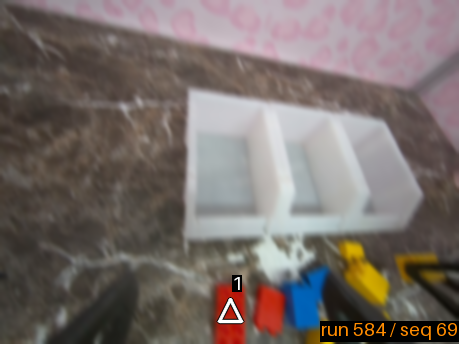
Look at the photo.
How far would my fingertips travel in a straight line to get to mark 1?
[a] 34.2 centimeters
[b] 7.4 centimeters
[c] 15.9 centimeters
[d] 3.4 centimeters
c
